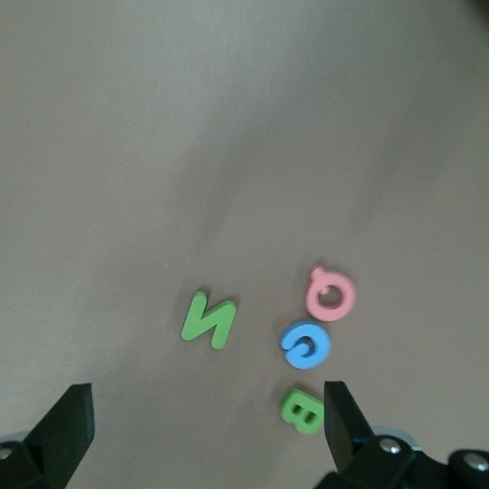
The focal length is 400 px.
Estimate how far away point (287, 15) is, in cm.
23.7
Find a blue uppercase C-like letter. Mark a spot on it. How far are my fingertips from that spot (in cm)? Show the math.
Where the fingertips would meet: pixel (208, 389), depth ≈ 16.4 cm
Blue uppercase C-like letter: pixel (304, 356), depth ≈ 26.9 cm
Ahead = object depth - fingertip depth = 26.9 - 16.4 = 10.5 cm
Right of the fingertips ≈ 5.8 cm
Down from the fingertips ≈ 1.5 cm
Straight-line distance = sqrt(ahead^2 + right^2 + down^2) = sqrt(10.5^2 + 5.8^2 + 1.5^2) = 12.1 cm
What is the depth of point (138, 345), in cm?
26.3
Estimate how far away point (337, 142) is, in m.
0.252
